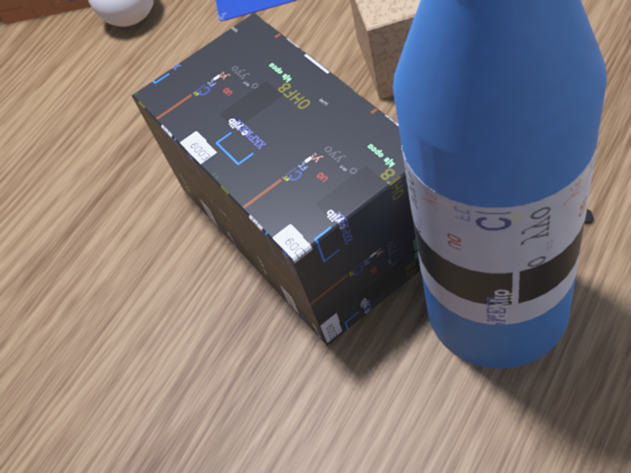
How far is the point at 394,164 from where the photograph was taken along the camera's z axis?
0.984ft

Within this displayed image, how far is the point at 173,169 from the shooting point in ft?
1.277

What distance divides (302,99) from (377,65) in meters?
0.083

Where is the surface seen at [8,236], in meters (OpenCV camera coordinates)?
(-0.162, 0.000, 0.415)

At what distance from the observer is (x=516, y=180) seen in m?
0.218

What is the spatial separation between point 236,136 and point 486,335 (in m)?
0.128

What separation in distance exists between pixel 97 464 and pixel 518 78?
0.241 metres

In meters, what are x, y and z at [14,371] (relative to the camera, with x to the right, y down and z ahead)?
(-0.141, 0.063, 0.368)

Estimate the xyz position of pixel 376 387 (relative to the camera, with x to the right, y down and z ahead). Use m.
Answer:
(0.026, 0.063, 0.329)

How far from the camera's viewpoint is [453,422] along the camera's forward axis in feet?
1.032

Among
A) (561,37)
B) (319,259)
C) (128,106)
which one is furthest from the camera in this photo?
(128,106)

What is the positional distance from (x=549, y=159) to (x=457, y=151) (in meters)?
0.025

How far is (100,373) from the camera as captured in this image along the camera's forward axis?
35.8 centimetres

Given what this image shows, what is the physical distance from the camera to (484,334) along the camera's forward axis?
0.300 m

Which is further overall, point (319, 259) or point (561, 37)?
point (319, 259)

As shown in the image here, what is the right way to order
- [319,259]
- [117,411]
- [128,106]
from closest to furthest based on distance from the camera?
1. [319,259]
2. [117,411]
3. [128,106]

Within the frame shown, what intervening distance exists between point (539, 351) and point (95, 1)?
0.326m

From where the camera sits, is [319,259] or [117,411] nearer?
[319,259]

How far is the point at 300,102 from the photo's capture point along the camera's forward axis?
32.7 cm

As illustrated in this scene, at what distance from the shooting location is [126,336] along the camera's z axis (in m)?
0.367

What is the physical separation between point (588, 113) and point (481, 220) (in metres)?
0.045

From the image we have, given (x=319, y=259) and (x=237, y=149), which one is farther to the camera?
(x=237, y=149)

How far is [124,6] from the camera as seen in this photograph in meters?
0.466
